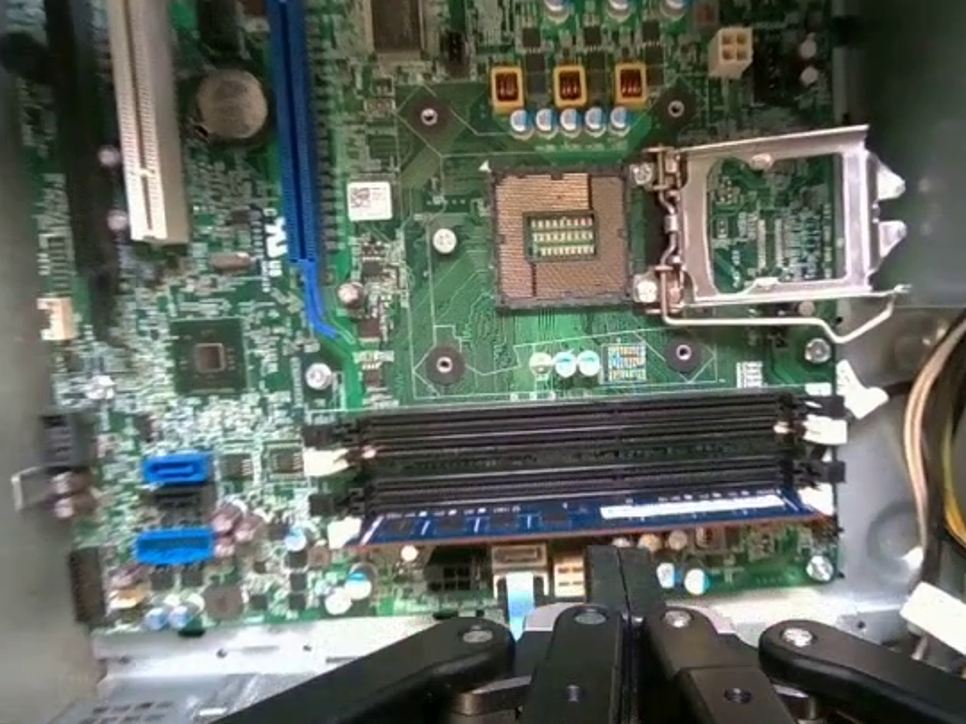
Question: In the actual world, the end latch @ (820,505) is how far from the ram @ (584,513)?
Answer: 7.1 cm

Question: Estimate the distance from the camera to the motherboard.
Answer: 21.8 cm

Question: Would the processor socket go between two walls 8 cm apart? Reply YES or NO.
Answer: YES

